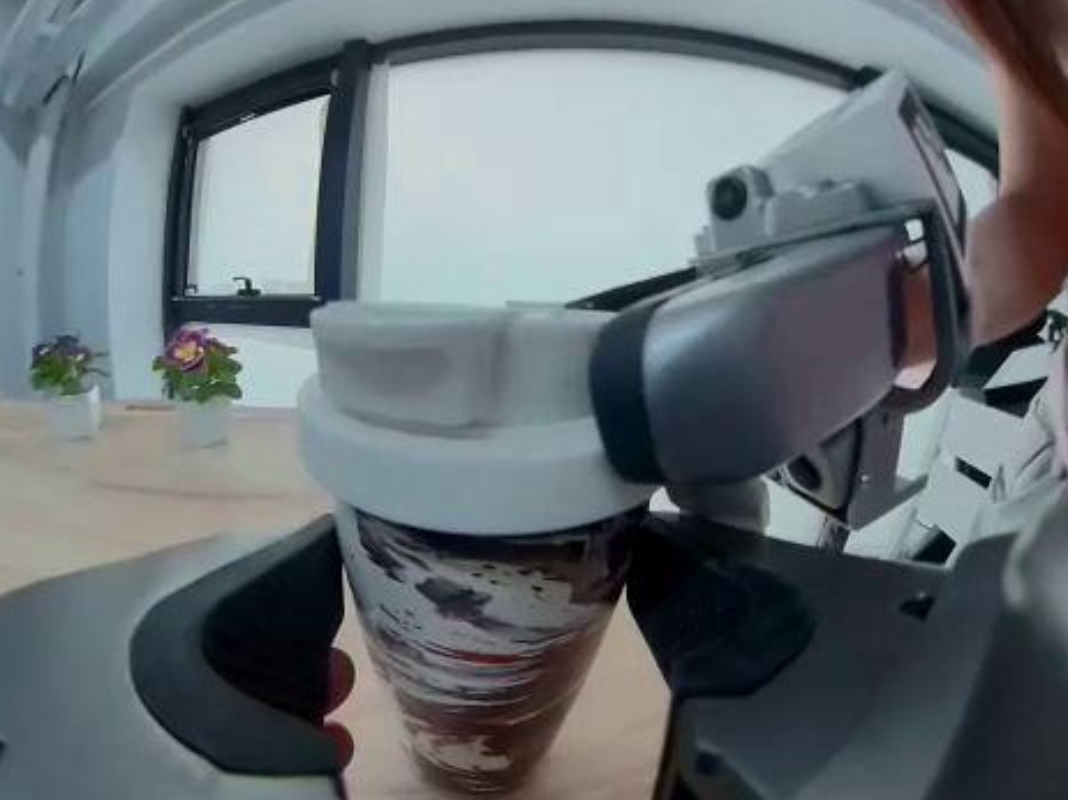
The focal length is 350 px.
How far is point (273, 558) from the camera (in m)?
0.087
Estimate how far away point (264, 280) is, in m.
1.156
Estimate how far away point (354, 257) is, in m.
1.039
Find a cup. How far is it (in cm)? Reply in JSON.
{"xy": [484, 634], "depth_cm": 8.9}
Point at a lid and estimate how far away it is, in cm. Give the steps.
Location: (447, 419)
Edge pixels: (473, 533), (480, 309)
Size in pixels = √((480 - 473)² + (533 - 309)²) = 224 px
Actual size ≈ 5.2 cm
Distance from the camera = focal length × actual size / size in pixels = 350 × 5.2 / 224 = 8.1 cm
